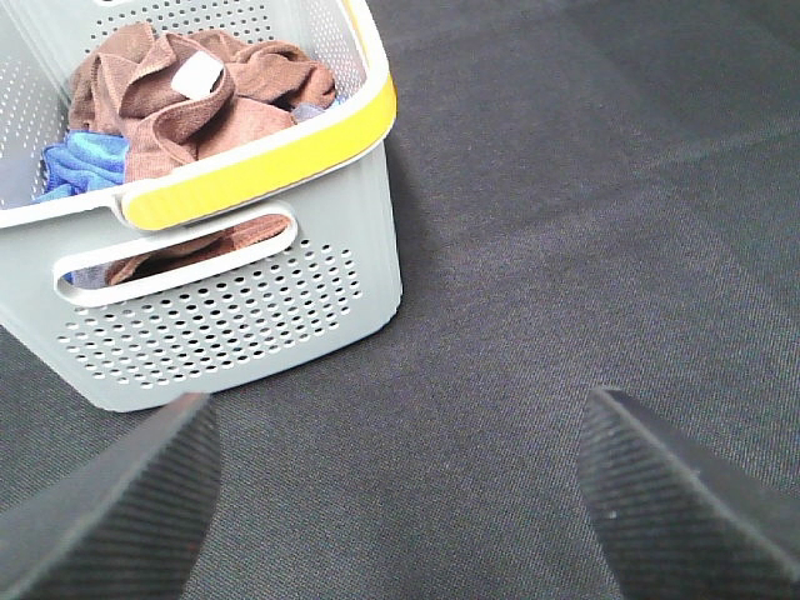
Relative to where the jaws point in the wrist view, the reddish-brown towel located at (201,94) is 34 mm up.
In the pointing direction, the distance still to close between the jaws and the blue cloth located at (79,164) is 374 mm.
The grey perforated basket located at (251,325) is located 275 mm from the end effector's fingertips.
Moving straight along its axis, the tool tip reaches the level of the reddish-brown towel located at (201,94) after 365 mm.
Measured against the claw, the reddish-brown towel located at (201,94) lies left.
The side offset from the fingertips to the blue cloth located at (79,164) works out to 237 mm to the left.
